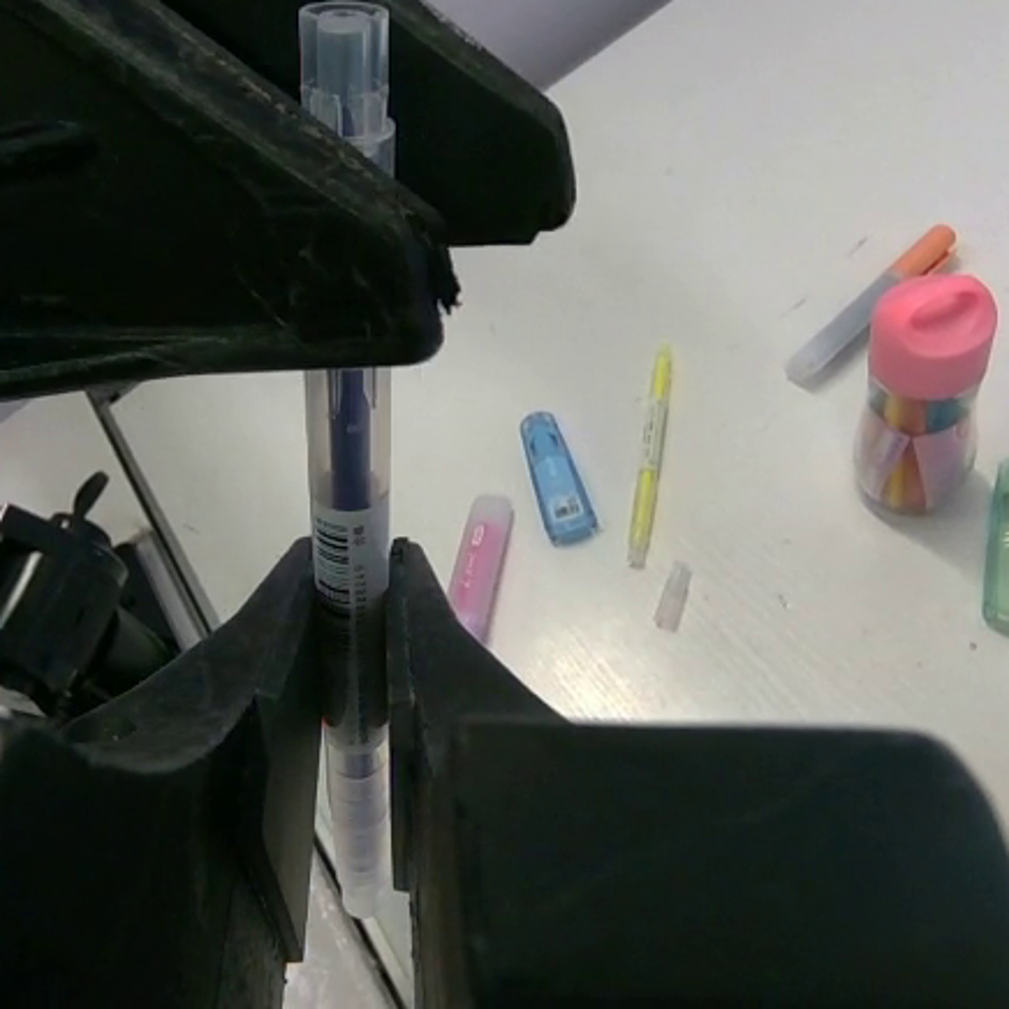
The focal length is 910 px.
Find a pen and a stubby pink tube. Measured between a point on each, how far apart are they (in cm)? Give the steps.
Pen: pixel (931, 251), depth ≈ 48.1 cm
Stubby pink tube: pixel (489, 528), depth ≈ 49.1 cm
Difference in the image plane ≈ 27.9 cm
Depth difference = 49.1 - 48.1 = 1.0 cm
Distance = √(difference in the image plane² + depth difference²) = √(27.9² + 1.0²) = 27.9 cm
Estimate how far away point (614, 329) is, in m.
0.55
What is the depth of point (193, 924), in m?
0.06
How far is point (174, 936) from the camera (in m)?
0.06
